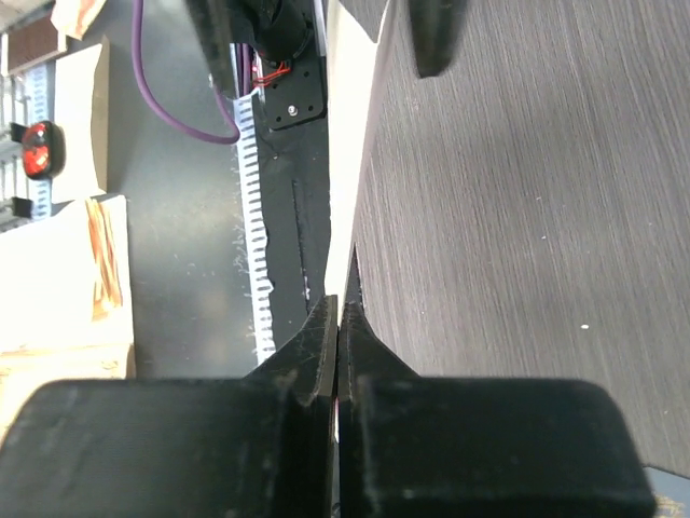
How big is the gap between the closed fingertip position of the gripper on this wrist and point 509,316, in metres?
0.264

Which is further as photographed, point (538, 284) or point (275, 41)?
point (275, 41)

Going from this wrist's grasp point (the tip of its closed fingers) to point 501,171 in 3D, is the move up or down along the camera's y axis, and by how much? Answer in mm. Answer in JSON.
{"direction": "up", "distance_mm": 97}

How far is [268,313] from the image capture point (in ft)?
1.499

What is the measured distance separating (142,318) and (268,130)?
28.1 centimetres

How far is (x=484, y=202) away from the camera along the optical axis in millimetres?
384

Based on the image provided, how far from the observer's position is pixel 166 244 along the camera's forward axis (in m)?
0.520

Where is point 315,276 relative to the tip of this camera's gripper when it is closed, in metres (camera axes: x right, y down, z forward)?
(-0.030, 0.001, 0.291)

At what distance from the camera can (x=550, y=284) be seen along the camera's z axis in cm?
35.7

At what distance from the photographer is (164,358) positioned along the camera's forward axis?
50.7 centimetres

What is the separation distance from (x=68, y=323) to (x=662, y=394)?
646mm

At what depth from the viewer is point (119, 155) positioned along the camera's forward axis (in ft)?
1.861

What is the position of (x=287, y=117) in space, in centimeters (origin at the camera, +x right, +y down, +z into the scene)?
(-6.5, -15.5, 46.3)

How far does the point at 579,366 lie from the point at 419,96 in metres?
0.284

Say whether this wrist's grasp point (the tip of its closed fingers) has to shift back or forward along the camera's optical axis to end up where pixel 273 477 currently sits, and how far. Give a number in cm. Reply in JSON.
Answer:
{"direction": "back", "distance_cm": 11.4}

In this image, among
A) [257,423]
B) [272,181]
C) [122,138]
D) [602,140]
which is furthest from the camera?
[122,138]

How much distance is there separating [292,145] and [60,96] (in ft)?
1.350

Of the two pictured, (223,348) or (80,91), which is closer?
(223,348)

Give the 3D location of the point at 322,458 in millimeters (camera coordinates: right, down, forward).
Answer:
(-3, 29, 61)

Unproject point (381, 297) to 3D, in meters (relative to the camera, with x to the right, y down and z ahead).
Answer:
(0.034, 0.038, 0.414)

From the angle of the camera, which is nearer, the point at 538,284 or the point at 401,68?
the point at 538,284

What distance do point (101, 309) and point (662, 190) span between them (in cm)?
60.4

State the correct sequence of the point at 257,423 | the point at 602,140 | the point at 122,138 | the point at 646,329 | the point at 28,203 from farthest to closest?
the point at 28,203, the point at 122,138, the point at 602,140, the point at 646,329, the point at 257,423

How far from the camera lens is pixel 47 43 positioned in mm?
635

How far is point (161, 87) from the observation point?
1.800 ft

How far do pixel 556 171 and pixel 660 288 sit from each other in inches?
4.85

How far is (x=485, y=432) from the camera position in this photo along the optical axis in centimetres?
3.2
